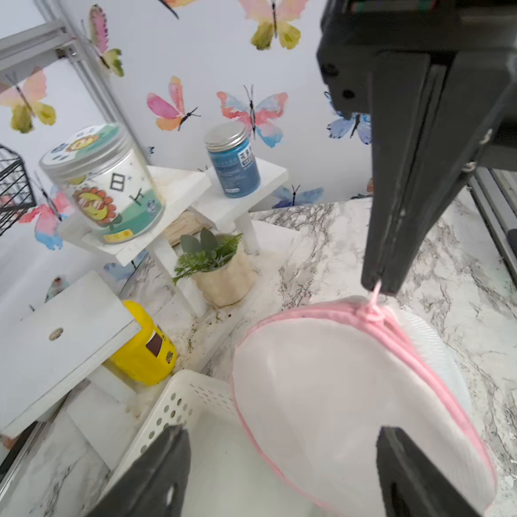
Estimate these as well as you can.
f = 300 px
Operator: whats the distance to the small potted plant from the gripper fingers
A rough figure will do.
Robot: about 39 cm
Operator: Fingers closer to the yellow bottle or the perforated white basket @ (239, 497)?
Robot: the perforated white basket
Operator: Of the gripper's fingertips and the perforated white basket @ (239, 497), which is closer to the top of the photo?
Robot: the gripper's fingertips
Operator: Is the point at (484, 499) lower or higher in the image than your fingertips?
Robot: lower
